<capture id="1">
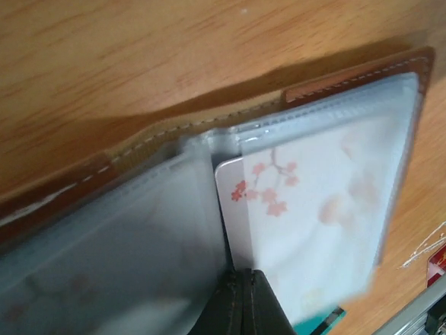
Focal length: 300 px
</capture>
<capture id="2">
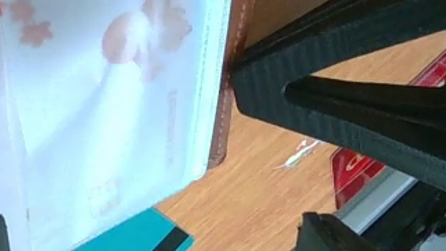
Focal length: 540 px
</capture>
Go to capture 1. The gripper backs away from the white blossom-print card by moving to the left.
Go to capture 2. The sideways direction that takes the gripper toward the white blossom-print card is left.
